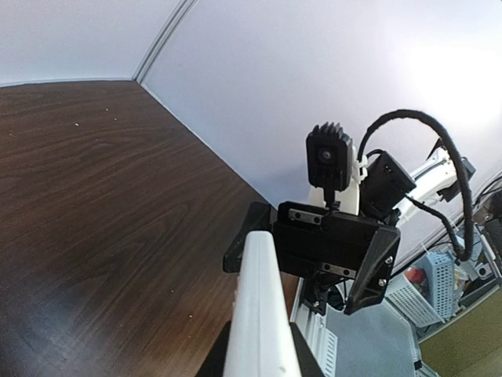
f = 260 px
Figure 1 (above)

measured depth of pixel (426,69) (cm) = 53.7
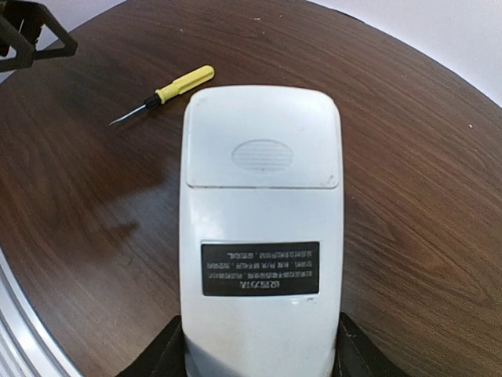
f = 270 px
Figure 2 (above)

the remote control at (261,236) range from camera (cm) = 7.8
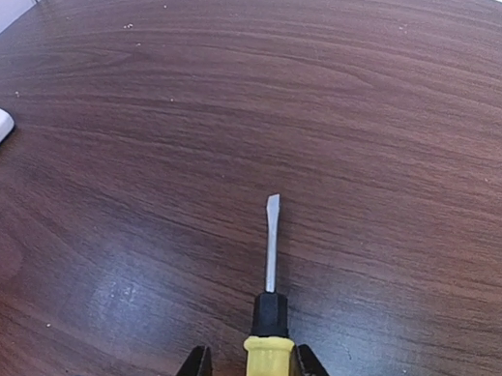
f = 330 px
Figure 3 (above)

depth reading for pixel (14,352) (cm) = 12.8
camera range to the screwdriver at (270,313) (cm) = 11.6
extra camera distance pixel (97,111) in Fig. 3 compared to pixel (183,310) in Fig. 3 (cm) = 8.9
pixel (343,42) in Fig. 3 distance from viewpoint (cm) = 24.0
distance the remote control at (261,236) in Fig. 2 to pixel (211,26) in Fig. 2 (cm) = 44.7
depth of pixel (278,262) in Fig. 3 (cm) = 14.6
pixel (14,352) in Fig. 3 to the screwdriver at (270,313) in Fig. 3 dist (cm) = 14.0
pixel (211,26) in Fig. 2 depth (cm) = 40.4
